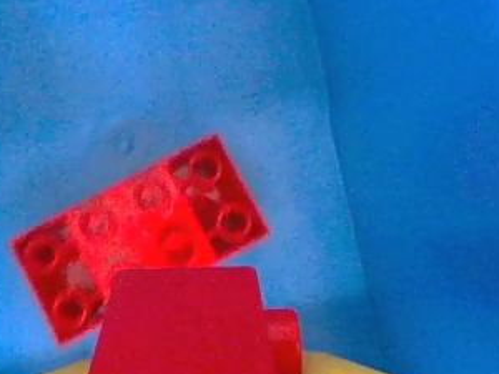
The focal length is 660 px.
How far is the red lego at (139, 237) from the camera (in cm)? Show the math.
True size ≈ 6.2 cm
Edges: (36, 292), (243, 183)
Apparent size = √((243 − 36)² + (292 − 183)²) = 234 px
Depth = focal length × true size ÷ apparent size = 660 × 6.2 ÷ 234 = 17.5 cm
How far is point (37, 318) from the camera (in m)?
0.190
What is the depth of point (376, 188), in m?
0.167
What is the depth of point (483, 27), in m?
0.100
